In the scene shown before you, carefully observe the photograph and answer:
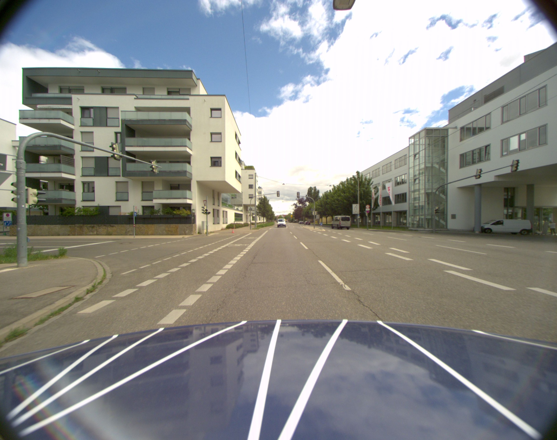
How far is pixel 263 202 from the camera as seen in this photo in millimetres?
50103

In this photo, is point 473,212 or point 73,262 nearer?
point 73,262

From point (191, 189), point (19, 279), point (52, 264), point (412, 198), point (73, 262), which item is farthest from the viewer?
point (412, 198)

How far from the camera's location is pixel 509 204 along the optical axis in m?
27.6

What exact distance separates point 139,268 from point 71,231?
2264 centimetres

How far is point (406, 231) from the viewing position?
73.3 ft

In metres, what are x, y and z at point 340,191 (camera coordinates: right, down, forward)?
(15.11, -7.79, 48.92)

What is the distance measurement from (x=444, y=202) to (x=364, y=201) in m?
12.6

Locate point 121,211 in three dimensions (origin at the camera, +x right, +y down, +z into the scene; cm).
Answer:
(-1834, -122, 2269)

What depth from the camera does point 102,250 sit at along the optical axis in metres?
12.0

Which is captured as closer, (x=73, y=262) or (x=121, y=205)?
(x=73, y=262)

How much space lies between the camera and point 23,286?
5.26m

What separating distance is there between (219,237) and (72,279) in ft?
44.3

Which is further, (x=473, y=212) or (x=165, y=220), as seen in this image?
(x=473, y=212)

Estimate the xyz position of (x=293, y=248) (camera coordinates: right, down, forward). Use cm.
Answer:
(73, 136, 1017)

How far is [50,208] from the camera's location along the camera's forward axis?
2365 centimetres

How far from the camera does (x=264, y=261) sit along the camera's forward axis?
26.3 feet

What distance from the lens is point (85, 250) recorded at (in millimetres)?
12108

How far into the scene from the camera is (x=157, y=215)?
2153cm

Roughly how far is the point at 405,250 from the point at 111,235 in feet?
89.8

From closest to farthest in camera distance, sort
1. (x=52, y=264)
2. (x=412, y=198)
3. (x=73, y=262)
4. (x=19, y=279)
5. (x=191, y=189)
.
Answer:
(x=19, y=279) → (x=52, y=264) → (x=73, y=262) → (x=191, y=189) → (x=412, y=198)

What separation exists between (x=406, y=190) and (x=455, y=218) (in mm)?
11902

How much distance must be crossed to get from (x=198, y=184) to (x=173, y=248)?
12.9 metres
